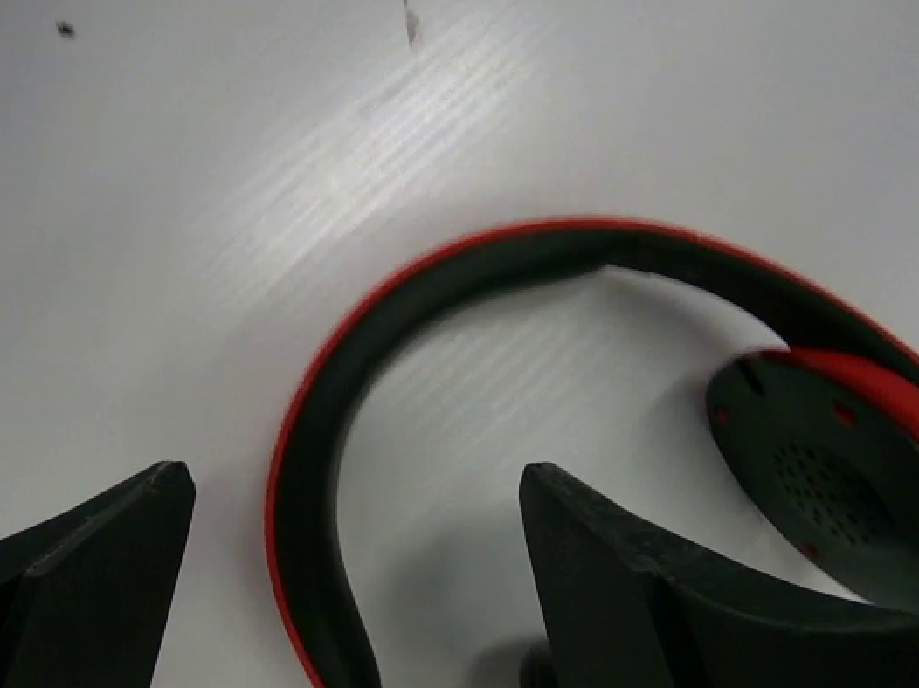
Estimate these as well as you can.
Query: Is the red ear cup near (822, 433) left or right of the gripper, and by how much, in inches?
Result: 5 in to the right.
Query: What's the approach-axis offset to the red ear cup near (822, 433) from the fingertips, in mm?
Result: 21 mm.
